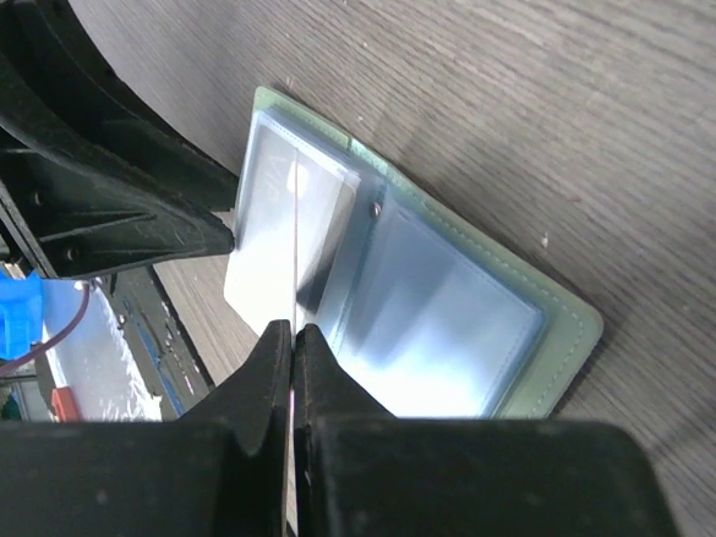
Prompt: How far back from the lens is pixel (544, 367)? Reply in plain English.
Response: Estimated at 0.143 m.

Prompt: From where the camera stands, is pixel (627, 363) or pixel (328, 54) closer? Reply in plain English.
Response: Pixel (627, 363) is closer.

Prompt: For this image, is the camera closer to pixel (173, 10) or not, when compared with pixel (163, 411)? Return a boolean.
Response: True

